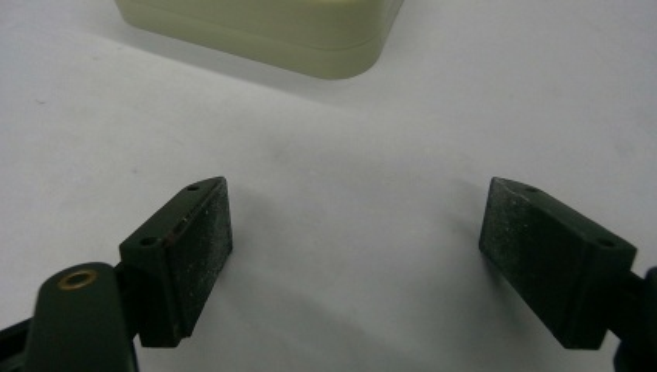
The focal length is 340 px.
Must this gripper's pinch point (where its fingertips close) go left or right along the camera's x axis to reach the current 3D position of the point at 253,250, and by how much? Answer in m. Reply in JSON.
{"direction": "left", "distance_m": 0.031}

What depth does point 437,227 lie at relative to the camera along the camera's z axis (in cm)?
10.5

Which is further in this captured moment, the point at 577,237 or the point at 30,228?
the point at 30,228

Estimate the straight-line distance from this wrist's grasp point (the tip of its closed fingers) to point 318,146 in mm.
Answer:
26

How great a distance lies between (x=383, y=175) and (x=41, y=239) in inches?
4.30

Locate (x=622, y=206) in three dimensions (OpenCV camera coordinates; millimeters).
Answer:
(96, 7, 109)

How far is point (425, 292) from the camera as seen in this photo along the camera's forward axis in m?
0.096

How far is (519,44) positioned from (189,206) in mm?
149

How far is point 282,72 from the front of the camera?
135 millimetres

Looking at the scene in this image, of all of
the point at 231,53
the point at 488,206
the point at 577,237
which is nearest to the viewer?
the point at 577,237

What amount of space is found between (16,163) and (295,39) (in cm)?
10.6

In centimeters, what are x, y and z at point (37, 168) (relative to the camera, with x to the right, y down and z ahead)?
(-9.9, -0.6, 11.4)

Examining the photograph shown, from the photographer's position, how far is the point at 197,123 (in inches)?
4.85

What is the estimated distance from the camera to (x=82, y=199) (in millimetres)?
109

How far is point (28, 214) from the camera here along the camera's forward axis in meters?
0.106

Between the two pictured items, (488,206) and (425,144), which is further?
(425,144)

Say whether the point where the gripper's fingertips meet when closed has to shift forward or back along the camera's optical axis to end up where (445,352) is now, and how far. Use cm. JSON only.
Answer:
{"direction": "back", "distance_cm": 2.3}

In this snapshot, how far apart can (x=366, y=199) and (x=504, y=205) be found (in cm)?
4.1

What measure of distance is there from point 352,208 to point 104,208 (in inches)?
3.14

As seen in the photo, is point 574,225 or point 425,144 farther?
point 425,144

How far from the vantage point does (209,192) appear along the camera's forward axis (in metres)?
0.079

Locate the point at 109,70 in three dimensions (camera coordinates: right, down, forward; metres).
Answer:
(-0.089, -0.047, 0.136)

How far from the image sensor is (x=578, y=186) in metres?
0.112

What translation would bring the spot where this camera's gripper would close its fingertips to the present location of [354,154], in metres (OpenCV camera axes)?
(0.000, -0.020, 0.005)

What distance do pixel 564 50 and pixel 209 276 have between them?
0.539 feet

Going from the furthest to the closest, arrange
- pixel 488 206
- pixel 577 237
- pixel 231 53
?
pixel 231 53, pixel 488 206, pixel 577 237

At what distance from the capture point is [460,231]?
4.12 inches
